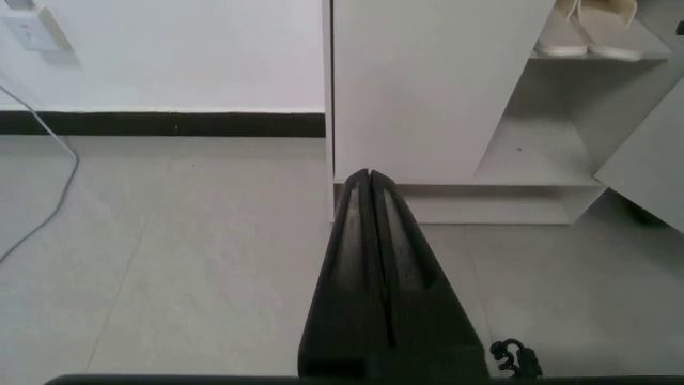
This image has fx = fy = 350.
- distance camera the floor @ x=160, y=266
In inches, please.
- Around 22.0 inches.
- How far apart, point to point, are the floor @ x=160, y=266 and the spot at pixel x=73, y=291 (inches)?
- Around 5.1 inches.
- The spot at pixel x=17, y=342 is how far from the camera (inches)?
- 19.4 inches, roughly.
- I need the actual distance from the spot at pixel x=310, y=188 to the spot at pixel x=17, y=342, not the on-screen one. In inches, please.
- Around 19.2 inches.
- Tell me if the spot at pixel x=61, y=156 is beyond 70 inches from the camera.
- No.
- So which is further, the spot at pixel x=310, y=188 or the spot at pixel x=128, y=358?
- The farther one is the spot at pixel x=310, y=188.
